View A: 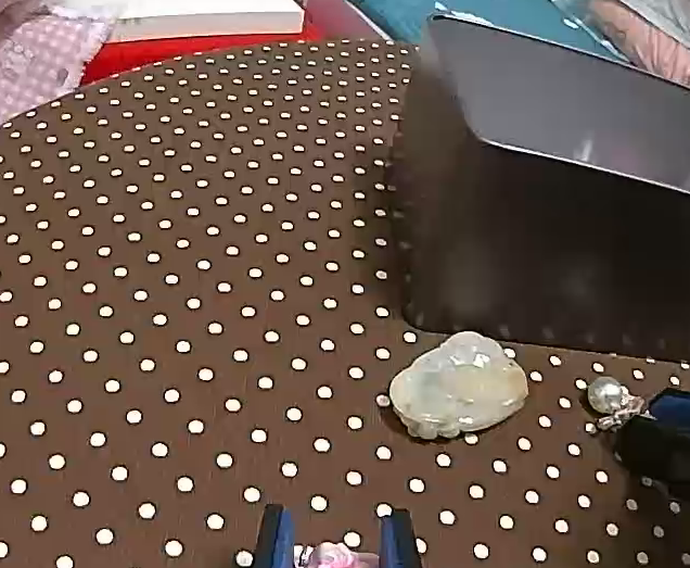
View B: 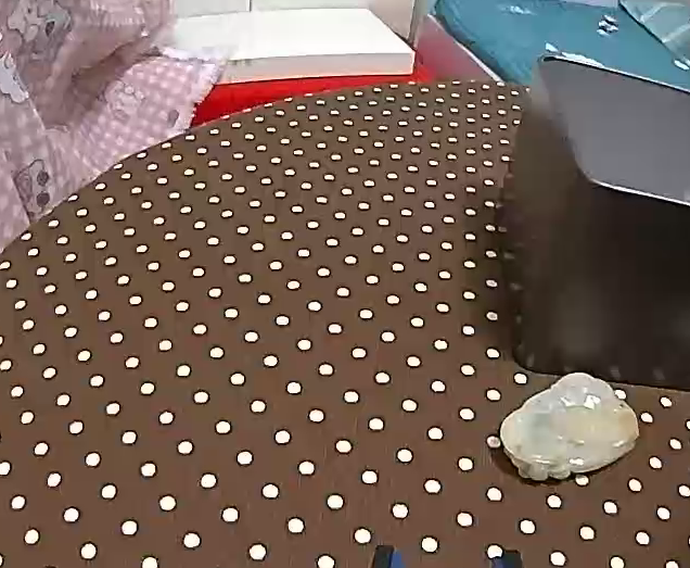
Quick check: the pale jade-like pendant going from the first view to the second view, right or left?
right

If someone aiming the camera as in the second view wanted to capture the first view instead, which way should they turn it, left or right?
right

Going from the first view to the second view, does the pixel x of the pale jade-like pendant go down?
no

